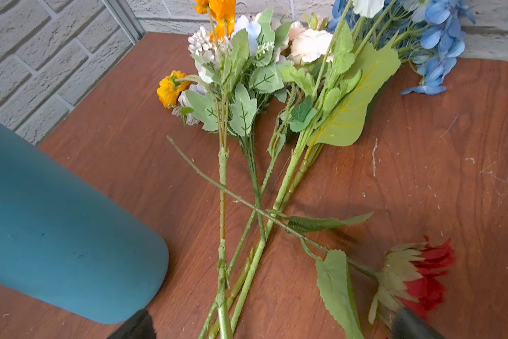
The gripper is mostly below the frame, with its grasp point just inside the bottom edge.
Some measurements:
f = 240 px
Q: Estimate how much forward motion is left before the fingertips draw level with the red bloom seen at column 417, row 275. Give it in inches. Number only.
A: 2.4
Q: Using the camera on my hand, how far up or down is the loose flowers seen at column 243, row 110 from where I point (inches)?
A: up by 1.1
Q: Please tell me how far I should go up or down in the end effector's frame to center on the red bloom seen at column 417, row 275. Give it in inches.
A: down by 1.5
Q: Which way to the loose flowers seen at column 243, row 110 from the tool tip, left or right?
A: left
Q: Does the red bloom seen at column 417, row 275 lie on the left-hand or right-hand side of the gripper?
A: right
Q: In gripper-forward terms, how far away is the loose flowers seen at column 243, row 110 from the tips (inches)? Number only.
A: 9.8
